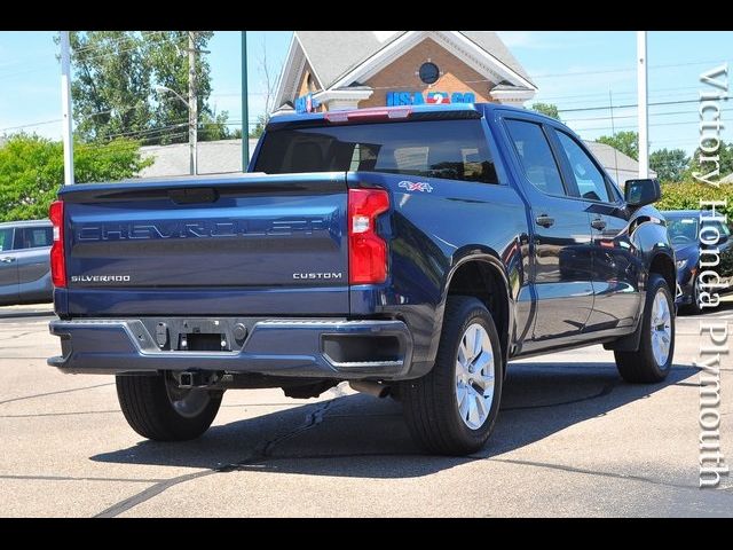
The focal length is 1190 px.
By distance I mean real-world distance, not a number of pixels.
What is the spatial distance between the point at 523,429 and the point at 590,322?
121 cm

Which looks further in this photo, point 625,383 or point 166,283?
point 625,383

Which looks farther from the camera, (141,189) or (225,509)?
(141,189)

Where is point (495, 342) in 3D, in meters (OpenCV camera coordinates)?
(0.75, 0.39, 6.98)

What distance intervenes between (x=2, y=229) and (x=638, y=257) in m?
16.7

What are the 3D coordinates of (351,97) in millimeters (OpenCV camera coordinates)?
(-554, -6338, 42781)

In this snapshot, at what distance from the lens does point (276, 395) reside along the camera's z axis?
948cm

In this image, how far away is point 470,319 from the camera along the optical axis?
666 centimetres

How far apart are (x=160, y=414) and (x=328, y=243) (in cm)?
195

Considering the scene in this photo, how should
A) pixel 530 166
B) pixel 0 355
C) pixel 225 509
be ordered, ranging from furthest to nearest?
pixel 0 355 > pixel 530 166 > pixel 225 509

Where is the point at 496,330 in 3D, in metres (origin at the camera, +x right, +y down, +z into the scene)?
(0.77, 0.33, 7.09)

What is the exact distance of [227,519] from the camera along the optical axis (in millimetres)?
5184

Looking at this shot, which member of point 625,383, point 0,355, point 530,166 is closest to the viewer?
point 530,166

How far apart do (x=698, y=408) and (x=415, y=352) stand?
304cm

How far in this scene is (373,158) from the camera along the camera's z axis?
794cm

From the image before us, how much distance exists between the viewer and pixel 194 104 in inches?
1996

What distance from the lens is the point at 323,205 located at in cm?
598

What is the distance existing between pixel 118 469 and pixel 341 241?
72.2 inches

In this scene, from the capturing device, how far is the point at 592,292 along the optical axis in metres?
8.41

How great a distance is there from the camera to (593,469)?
625 centimetres

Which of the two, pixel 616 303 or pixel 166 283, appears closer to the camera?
pixel 166 283

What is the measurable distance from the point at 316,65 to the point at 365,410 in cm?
3702

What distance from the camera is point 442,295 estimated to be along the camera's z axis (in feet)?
21.0
